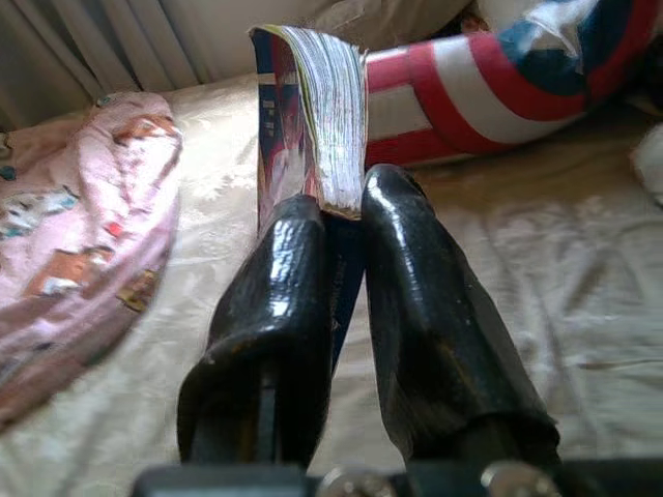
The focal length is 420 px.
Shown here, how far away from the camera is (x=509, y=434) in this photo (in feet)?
0.213

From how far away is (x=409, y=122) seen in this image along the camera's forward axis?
660 mm

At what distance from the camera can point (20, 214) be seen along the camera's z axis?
2.839 feet

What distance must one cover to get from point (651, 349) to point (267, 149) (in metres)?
0.475

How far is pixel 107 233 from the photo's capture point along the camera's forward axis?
0.735m

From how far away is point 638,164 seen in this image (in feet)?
1.953

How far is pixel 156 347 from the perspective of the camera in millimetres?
570

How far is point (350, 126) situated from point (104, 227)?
77.2 cm

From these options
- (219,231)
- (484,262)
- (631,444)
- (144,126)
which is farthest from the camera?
(144,126)

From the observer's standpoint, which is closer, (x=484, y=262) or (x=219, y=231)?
(x=484, y=262)

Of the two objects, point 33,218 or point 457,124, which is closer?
point 457,124

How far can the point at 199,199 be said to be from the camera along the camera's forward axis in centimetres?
82.4

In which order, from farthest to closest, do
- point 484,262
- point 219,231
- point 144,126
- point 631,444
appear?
point 144,126
point 219,231
point 484,262
point 631,444

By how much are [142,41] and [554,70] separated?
116.5cm

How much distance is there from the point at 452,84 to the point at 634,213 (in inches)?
12.63

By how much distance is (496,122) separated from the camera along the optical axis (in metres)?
0.647

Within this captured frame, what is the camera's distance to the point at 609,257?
53.6 centimetres

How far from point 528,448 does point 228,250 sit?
664 mm

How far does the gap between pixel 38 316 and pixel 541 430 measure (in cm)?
69.1

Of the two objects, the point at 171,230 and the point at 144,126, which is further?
the point at 144,126

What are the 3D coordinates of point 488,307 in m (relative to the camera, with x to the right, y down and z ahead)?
(0.027, 0.010, 0.071)

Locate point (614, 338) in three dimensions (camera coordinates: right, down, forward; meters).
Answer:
(0.315, 0.101, 0.451)

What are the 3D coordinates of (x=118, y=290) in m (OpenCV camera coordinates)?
(-0.312, 0.065, 0.610)
